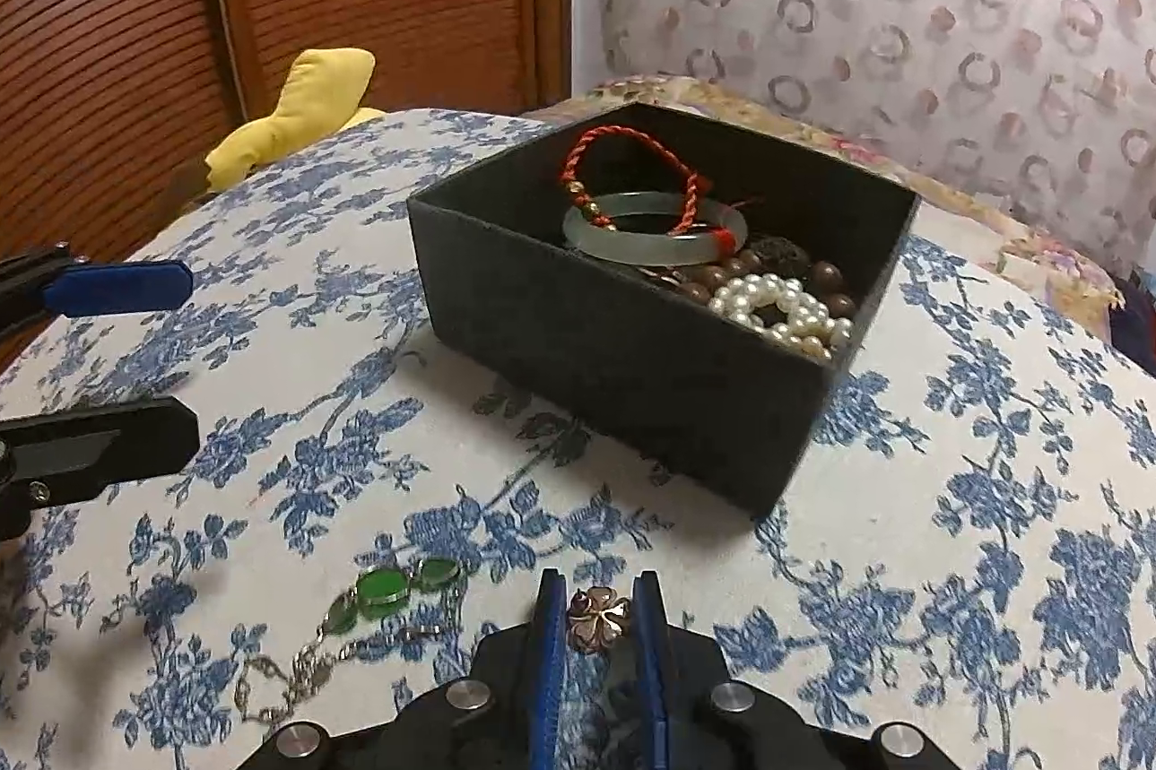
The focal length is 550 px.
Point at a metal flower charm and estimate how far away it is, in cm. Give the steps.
Position in the image: (599, 615)
Edges: (599, 586), (599, 653)
Size in pixels = 653 - 586 = 67 px
True size ≈ 1.6 cm
Distance = focal length · true size / size in pixels = 550 · 1.6 / 67 = 13.1 cm
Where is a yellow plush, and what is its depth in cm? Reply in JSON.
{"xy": [325, 85], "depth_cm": 47.1}
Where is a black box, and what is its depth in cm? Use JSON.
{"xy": [703, 396], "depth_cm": 12.6}
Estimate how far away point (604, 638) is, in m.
0.125
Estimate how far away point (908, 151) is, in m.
1.499
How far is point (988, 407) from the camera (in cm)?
17.4
